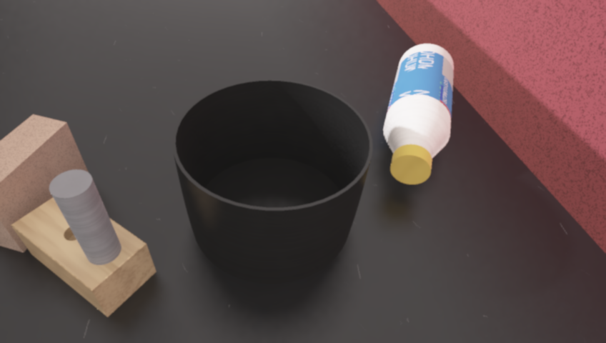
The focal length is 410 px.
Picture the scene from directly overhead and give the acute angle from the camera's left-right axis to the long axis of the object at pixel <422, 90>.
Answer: 74 deg
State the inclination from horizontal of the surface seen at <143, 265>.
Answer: 90 deg
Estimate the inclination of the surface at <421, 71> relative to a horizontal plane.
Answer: 16 deg
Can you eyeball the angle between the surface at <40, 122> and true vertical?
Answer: 90 deg
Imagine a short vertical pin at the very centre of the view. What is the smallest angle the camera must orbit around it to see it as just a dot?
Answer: 45 deg
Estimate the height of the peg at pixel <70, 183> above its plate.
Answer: 0.06 m
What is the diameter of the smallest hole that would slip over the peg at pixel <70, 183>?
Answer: 0.02 m
